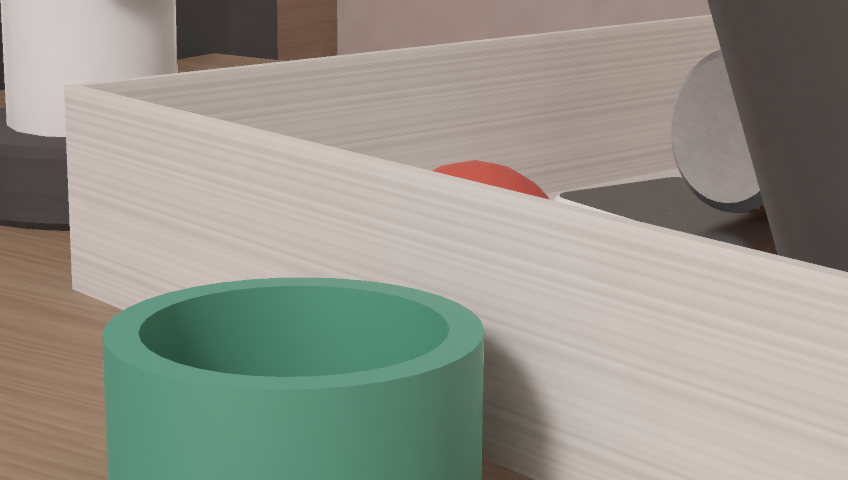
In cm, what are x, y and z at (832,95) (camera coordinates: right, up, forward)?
(9.6, 3.4, 40.7)

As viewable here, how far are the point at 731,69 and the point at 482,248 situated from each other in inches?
3.18

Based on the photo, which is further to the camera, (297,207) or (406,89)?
(406,89)

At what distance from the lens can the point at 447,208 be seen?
470 millimetres

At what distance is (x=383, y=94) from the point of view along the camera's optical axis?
0.710m

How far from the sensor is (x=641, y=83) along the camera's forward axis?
81.3 centimetres

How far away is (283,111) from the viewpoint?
0.678 m

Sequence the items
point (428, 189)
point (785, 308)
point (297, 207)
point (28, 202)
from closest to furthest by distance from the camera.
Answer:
point (785, 308)
point (428, 189)
point (297, 207)
point (28, 202)

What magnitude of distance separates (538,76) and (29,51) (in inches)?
8.64

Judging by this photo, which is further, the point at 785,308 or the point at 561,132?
the point at 561,132

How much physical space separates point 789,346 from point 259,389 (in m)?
0.118

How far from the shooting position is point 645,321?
1.382 feet

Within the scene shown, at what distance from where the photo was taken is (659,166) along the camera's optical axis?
2.732 ft

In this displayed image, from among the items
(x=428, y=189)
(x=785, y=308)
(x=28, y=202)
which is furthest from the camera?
(x=28, y=202)

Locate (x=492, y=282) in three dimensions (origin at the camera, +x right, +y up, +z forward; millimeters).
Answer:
(18, -11, 461)

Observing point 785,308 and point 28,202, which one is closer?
point 785,308

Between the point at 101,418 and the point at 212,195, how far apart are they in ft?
0.290

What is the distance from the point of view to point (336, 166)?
0.504 metres

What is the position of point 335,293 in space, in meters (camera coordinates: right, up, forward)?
(-0.024, -0.014, 0.464)

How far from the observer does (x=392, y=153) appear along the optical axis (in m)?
0.719

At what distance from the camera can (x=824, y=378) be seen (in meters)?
0.383

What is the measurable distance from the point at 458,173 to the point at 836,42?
163mm

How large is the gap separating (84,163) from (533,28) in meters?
3.011
